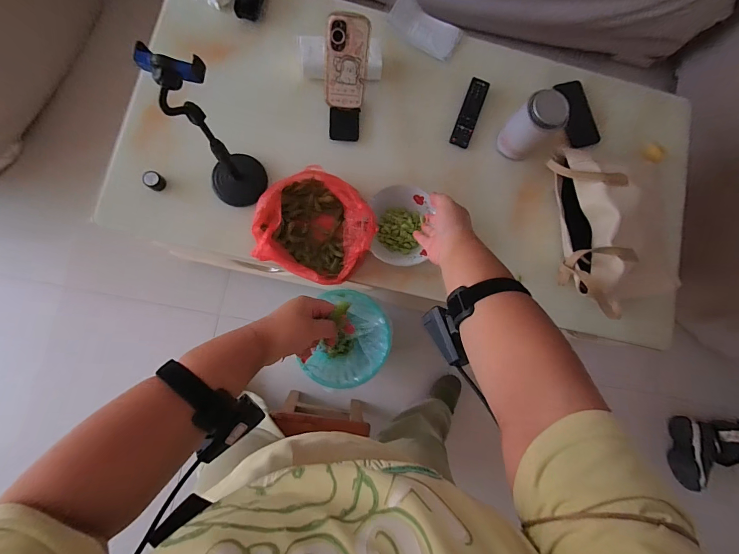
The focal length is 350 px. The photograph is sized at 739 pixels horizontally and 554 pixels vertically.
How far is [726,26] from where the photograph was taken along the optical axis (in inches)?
46.67

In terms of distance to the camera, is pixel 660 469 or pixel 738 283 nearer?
pixel 738 283

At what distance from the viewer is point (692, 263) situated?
1.243 m

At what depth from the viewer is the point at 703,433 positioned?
1250 mm

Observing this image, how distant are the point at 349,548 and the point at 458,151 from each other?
0.777 meters

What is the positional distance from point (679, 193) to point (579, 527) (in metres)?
0.912

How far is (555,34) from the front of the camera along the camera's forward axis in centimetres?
137.2

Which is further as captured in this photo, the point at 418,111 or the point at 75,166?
the point at 75,166

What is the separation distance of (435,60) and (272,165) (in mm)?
471

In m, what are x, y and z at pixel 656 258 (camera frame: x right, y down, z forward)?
(0.635, -0.041, 0.764)

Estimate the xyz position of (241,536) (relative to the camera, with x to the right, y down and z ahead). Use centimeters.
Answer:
(-7.4, 15.0, 20.1)

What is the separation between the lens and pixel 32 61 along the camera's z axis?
1.208 metres

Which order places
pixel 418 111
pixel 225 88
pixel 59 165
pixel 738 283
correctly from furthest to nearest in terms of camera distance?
1. pixel 59 165
2. pixel 738 283
3. pixel 418 111
4. pixel 225 88

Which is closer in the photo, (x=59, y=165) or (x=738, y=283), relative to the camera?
(x=738, y=283)

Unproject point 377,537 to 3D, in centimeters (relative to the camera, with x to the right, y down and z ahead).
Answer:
(0.5, 15.5, 20.6)

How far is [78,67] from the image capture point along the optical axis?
1.235 metres

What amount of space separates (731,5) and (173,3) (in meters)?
1.640

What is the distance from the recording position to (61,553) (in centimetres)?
21.3

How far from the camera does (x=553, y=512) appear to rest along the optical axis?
22.0cm

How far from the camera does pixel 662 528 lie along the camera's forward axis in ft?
0.620

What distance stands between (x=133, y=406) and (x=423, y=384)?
98.0 cm

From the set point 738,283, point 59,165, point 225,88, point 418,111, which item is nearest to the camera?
point 225,88

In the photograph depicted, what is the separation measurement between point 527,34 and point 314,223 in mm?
1311
